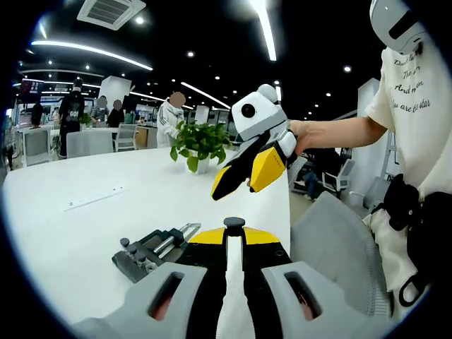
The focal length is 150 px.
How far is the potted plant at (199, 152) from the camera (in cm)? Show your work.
Physical size ≈ 26.2 cm
Opposite edges: (198, 173), (202, 124)
Size in pixels = sqrt((202 - 198)^2 + (173 - 124)^2) = 49 px
Distance = focal length * physical size / size in pixels = 150 * 26.2 / 49 = 80.2 cm
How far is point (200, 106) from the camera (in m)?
5.427
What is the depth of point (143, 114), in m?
4.631
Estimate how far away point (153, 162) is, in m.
0.879
